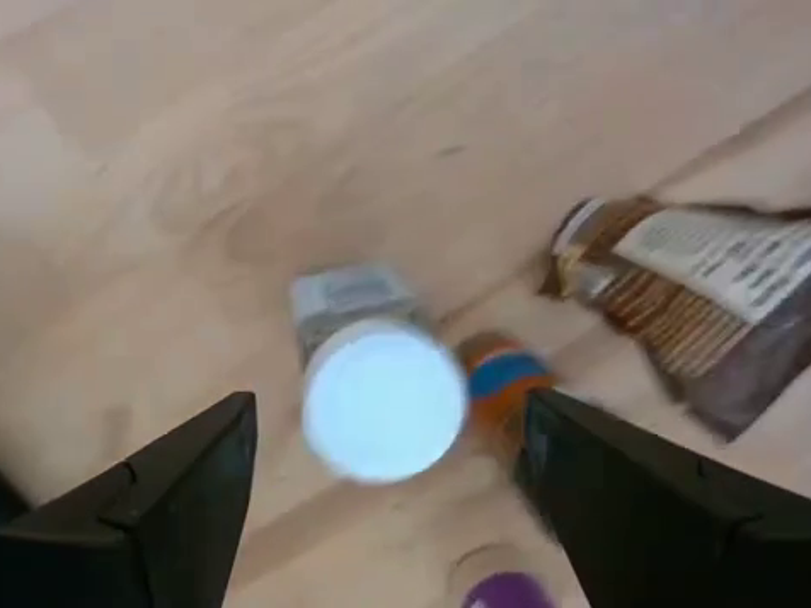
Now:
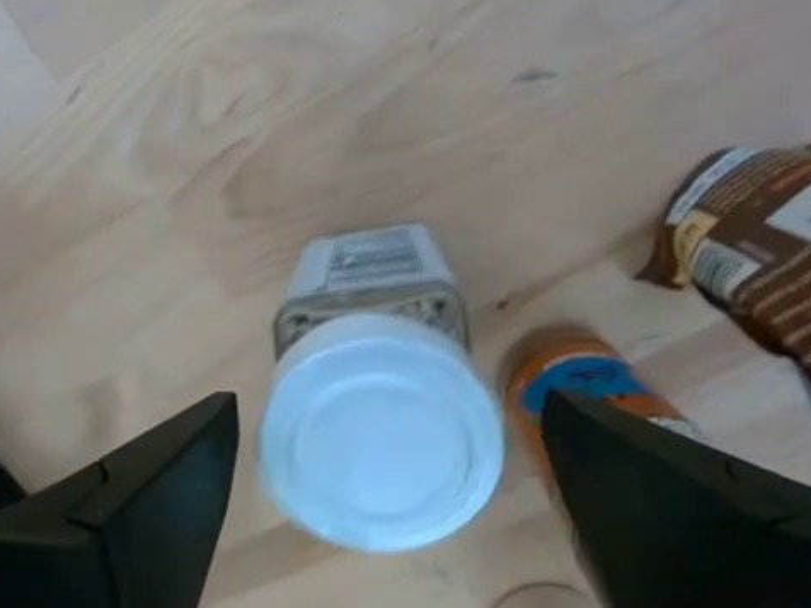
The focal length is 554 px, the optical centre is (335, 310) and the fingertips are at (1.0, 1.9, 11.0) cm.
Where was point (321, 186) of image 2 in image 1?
[300, 236]
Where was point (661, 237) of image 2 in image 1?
[550, 263]
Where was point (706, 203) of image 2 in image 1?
[577, 238]
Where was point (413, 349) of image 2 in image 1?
[403, 342]
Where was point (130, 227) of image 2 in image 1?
[144, 275]
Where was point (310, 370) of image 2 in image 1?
[338, 360]
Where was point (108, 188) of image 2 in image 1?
[124, 246]
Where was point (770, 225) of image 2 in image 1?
[614, 253]
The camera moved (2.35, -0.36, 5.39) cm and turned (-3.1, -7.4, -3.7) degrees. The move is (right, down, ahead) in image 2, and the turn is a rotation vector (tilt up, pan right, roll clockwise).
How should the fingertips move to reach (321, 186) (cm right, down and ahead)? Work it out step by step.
Same point in image 1: (300, 236)
Lens distortion: small
Corrected for the turn = (300, 236) rotated by (3.1, 7.4, 3.7) degrees = (378, 205)
Shift in x = 378 - 321 = 57 px
Pixels from centre = 378 - 335 = 43 px
Depth = (focal length * move right - pixels from centre * move ahead) / shift = (554 * 2.35 - 43 * 5.39) / 57 = (1301.9 - 231.77) / 57 = 1070.13 / 57 = 18.8 cm
Right of the camera = (x - centre x) * depth / focal length = (321 - 335) * 18.8 / 554 = -0.5 cm
Down from the camera = (y - centre y) * depth / focal length = (186 - 310) * 18.8 / 554 = -4.2 cm
From the fingertips = (right, down, depth) - fingertips = (-0.5, -4.2, 18.8) - (1.0, 1.9, 11.0) = (-1.5, -6.1, 7.8) cm
Would the fingertips close on that exact spot? no
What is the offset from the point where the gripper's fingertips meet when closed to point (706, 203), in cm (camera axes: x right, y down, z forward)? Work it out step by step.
Same point in image 1: (577, 238)
Lens distortion: small
Corrected for the turn = (577, 238) rotated by (3.1, 7.4, 3.7) degrees = (676, 221)
Shift in x = 676 - 706 = -30 px
Pixels from centre = 676 - 335 = 341 px
Depth = (focal length * move right - pixels from centre * move ahead) / shift = (554 * 2.35 - 341 * 5.39) / (-30) = (1301.9 - 1837.99) / (-30) = -536.09 / (-30) = 17.9 cm
Right of the camera = (x - centre x) * depth / focal length = (706 - 335) * 17.9 / 554 = 12.0 cm
Down from the camera = (y - centre y) * depth / focal length = (203 - 310) * 17.9 / 554 = -3.5 cm
From the fingertips = (right, down, depth) - fingertips = (12.0, -3.5, 17.9) - (1.0, 1.9, 11.0) = (11.0, -5.4, 6.9) cm
Would the fingertips close on that exact spot? no
